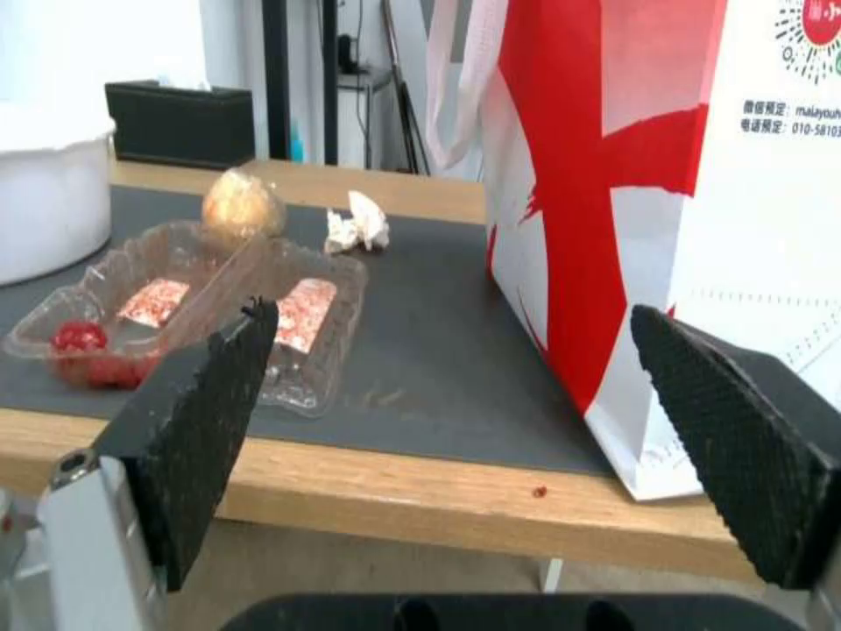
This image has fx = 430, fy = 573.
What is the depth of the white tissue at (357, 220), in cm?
50.5
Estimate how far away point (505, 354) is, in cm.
35.2
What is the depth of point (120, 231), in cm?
49.2
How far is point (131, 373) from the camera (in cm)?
27.9
